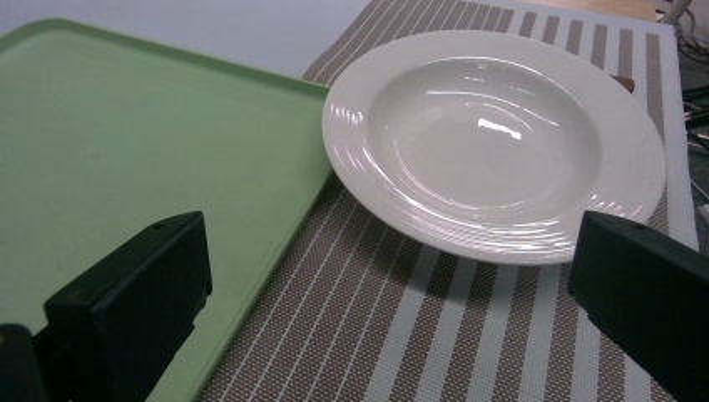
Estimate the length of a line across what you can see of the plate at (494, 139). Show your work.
Actual span ≈ 20.9 cm
Edges: (323, 119), (665, 176)
Span in pixels = √((665 − 323)² + (176 − 119)²) = 347 px
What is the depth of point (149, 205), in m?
0.246
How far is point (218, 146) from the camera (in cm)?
27.8
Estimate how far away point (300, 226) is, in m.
0.228
